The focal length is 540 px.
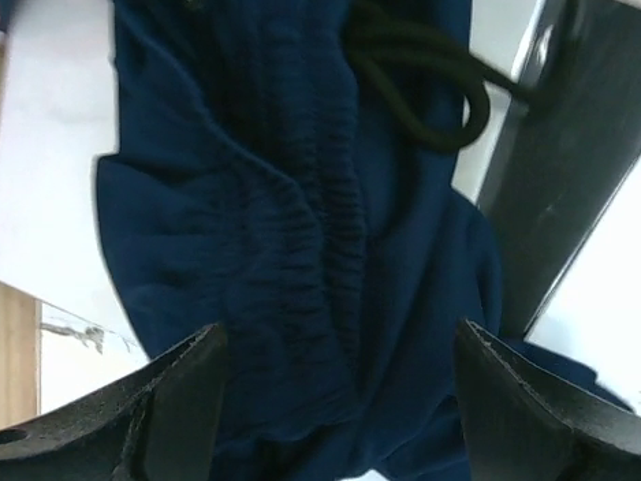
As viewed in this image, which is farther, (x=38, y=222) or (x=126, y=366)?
(x=126, y=366)

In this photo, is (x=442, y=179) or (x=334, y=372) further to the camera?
(x=442, y=179)

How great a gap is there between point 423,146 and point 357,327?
6.3cm

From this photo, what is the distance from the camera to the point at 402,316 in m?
0.18

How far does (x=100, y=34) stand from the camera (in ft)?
0.82

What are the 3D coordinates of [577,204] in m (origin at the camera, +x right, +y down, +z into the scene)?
(0.102, -0.014, 0.208)

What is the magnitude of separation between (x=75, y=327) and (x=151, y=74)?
0.597 ft

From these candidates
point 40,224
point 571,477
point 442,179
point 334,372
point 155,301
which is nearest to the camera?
point 571,477

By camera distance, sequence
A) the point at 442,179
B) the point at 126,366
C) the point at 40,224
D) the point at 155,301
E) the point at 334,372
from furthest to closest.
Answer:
the point at 126,366
the point at 40,224
the point at 155,301
the point at 442,179
the point at 334,372

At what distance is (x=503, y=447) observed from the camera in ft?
0.33

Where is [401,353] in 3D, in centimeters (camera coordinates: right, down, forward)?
(2.8, 3.9, 18.0)

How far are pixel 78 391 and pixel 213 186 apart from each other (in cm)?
20.8

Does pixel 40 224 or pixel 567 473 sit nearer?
pixel 567 473

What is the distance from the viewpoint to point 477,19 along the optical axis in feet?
0.65

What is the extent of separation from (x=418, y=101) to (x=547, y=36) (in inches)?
2.51

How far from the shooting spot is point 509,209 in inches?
8.45

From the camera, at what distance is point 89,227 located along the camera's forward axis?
26.2 cm

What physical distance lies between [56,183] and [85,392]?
0.14m

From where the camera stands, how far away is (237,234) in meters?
0.19

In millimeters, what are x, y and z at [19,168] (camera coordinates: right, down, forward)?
(-150, -36, 275)

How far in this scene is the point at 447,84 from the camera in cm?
17.9

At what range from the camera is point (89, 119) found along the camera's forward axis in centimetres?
25.6

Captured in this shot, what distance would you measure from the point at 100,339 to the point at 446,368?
22.6cm
